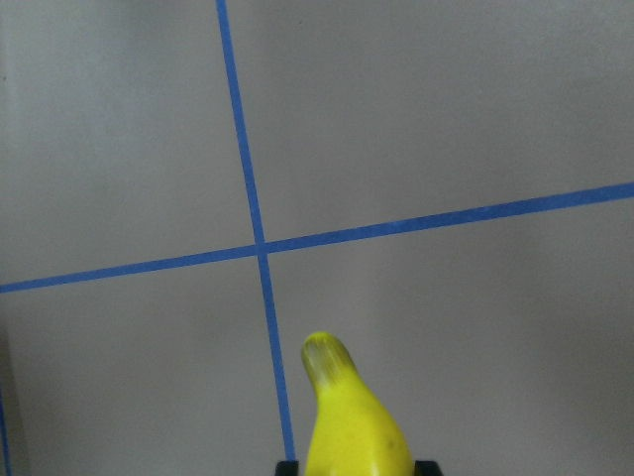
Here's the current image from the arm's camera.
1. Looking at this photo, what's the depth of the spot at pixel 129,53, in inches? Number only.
18.5
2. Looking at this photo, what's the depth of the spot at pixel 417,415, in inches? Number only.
14.3
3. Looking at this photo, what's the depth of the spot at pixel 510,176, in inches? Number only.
13.0
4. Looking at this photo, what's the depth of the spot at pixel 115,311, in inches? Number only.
19.3
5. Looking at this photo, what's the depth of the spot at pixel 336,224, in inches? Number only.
15.2
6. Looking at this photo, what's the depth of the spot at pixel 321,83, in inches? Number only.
15.2
